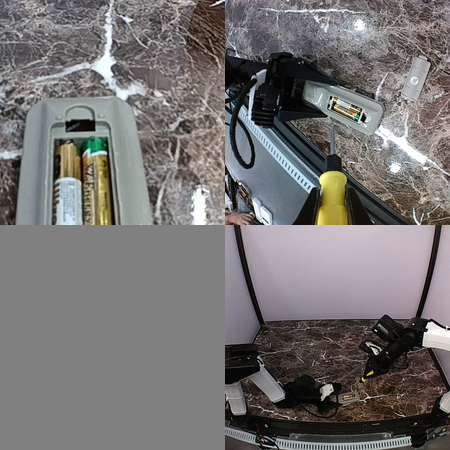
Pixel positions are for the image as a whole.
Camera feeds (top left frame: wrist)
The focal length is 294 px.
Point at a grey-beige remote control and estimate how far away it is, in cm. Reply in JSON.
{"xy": [127, 180], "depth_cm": 10.4}
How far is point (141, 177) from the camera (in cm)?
10.6
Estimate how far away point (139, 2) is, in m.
0.22
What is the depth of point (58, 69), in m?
0.17
